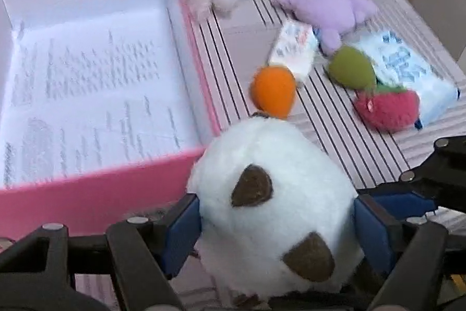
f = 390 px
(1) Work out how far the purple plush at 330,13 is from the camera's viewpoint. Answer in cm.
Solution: 42.1 centimeters
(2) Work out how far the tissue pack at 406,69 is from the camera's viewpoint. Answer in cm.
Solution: 40.0 centimeters
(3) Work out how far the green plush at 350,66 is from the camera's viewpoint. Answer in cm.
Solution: 37.6 centimeters
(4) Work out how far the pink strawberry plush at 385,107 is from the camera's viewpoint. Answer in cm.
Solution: 33.3 centimeters
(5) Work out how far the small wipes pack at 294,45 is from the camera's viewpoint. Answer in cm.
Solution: 39.6 centimeters
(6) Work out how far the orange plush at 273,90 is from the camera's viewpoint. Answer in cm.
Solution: 34.3 centimeters
